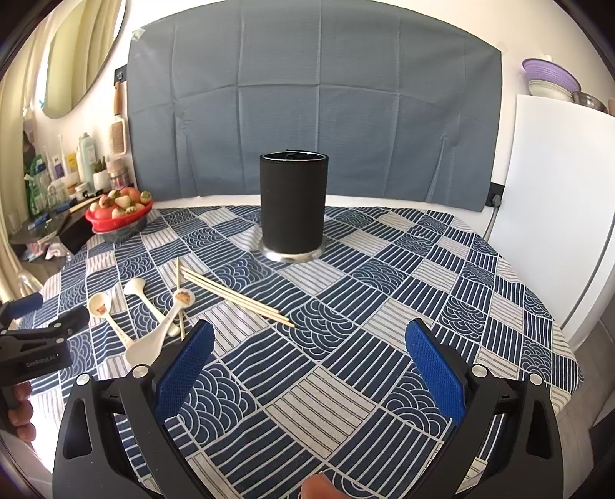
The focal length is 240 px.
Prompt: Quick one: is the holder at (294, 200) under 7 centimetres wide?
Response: no

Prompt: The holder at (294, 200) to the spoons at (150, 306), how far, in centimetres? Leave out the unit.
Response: 25.5

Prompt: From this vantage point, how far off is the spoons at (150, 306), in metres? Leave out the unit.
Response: 0.265

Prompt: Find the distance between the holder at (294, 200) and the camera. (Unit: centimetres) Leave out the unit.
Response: 33.2

